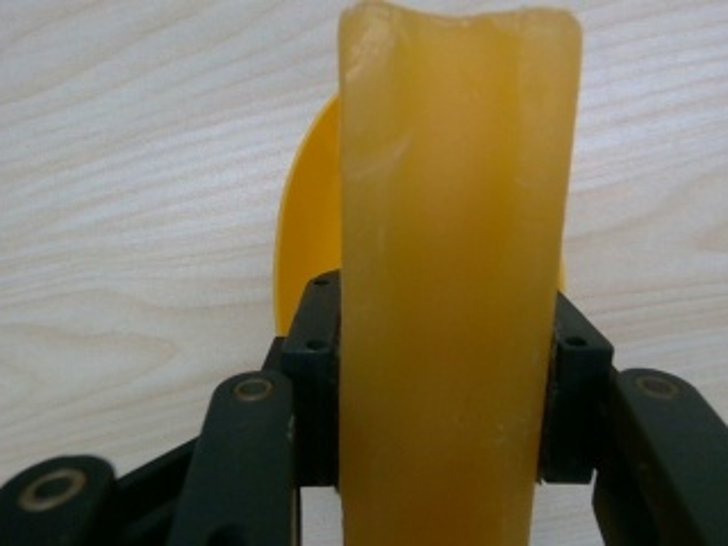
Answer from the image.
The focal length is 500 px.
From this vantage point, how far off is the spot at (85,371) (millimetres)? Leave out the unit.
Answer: 201
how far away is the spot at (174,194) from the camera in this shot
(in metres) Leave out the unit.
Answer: 0.197
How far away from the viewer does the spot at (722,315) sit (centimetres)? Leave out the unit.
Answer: 17.9
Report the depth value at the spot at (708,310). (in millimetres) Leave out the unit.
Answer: 180
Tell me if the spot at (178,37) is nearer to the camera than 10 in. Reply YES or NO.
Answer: YES
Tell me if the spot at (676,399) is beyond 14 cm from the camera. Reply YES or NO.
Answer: NO
